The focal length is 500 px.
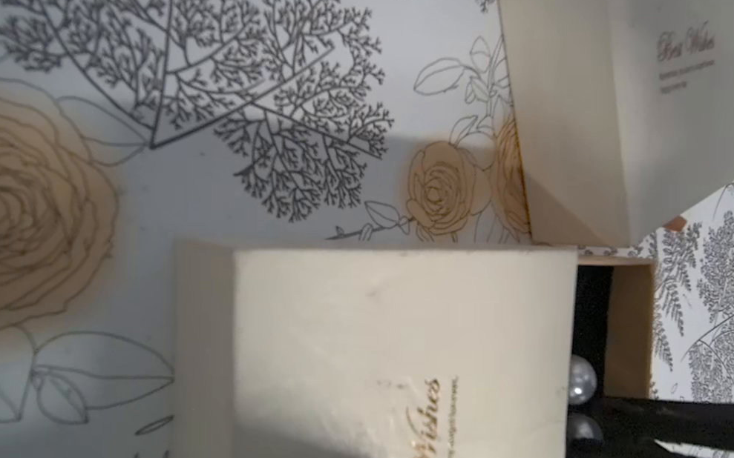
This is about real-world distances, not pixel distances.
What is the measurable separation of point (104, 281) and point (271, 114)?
0.049 metres

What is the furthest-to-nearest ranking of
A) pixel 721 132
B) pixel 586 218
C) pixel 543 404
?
pixel 721 132
pixel 586 218
pixel 543 404

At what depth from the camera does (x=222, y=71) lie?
112 millimetres

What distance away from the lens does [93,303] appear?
0.100 m

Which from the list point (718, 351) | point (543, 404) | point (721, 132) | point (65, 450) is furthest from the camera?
point (718, 351)

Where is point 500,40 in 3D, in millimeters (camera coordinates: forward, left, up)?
(161, -43, 57)

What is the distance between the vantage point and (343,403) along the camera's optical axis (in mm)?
90

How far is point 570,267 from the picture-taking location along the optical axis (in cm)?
12.6

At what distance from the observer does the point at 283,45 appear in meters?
0.120

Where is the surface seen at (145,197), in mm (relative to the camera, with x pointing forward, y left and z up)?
(104, 45, 6)

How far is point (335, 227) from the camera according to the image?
0.129 meters

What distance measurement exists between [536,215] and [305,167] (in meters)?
0.084

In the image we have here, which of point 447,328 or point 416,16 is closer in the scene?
point 447,328

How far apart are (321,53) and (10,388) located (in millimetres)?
93

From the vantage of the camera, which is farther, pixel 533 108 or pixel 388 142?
pixel 533 108

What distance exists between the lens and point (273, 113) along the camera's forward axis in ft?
0.391

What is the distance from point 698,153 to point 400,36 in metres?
0.109

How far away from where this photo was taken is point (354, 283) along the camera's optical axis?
0.090 m

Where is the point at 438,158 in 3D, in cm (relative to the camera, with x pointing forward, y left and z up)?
(14.8, -2.1, 1.9)

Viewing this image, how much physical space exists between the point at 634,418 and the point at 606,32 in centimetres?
10.4

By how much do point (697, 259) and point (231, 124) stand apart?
0.244 metres

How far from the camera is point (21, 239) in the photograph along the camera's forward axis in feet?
0.305
